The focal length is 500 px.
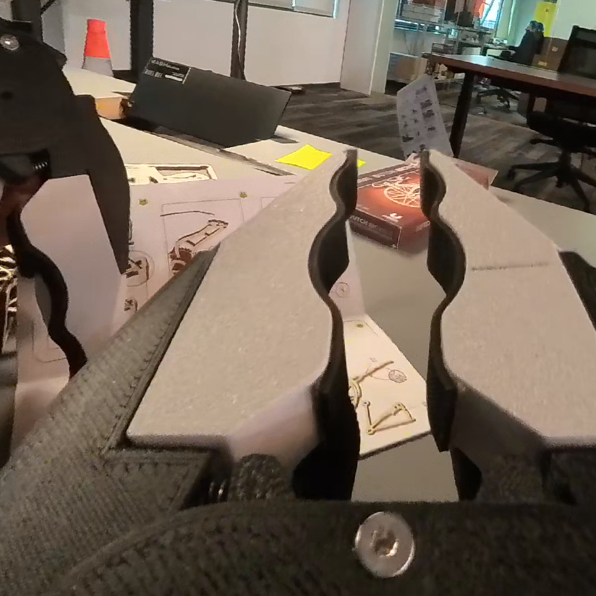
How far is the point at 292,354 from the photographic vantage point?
0.079m

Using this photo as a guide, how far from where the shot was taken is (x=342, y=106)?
173.23 inches

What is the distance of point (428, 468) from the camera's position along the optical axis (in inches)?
8.13

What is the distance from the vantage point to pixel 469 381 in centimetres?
7.1

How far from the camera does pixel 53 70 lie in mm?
192

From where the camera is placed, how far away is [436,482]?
0.202m

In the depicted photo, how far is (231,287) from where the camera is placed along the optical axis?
92mm

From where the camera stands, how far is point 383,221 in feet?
1.219
